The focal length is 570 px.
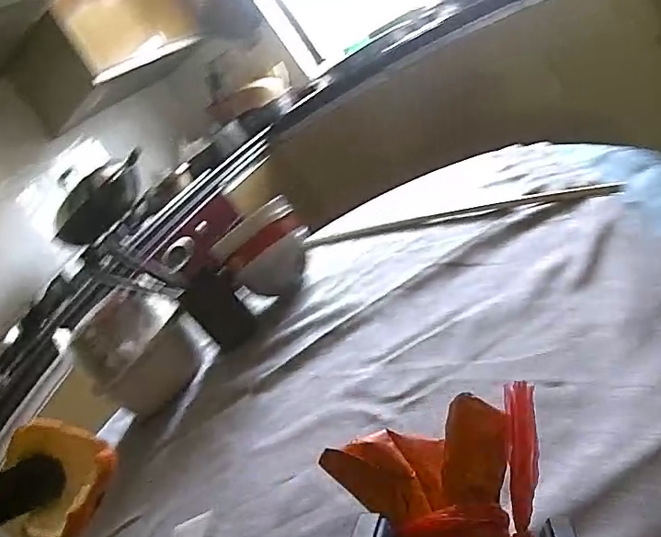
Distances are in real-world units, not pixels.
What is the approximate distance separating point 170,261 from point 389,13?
143.4 cm

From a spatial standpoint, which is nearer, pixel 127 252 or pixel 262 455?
pixel 262 455

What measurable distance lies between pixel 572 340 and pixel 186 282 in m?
0.550

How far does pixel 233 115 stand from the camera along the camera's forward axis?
7.017 feet

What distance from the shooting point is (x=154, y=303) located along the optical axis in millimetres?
739

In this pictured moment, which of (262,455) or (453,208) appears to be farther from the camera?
(453,208)

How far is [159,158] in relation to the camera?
2207 millimetres

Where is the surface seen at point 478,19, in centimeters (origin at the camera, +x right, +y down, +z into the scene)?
(37.1, -71.4, 144.6)

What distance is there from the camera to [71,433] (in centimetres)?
19.6

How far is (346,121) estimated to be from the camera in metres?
1.732

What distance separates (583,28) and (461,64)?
0.356 m

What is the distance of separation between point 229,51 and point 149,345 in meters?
1.858

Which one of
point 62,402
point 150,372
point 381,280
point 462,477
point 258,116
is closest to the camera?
point 462,477

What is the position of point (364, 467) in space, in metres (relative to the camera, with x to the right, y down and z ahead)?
(0.007, 0.047, 0.127)

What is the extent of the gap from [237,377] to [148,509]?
0.182 m

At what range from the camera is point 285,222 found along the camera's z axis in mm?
727

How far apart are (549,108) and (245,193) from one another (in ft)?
2.894

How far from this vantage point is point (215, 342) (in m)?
0.732

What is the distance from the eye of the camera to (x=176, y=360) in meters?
0.722

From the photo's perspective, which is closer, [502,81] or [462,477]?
[462,477]

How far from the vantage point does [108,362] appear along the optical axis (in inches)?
27.73

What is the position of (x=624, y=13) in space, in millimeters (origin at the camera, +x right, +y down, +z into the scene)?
(733, -735, 1276)

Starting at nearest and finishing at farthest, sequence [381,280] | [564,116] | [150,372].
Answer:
[381,280]
[150,372]
[564,116]
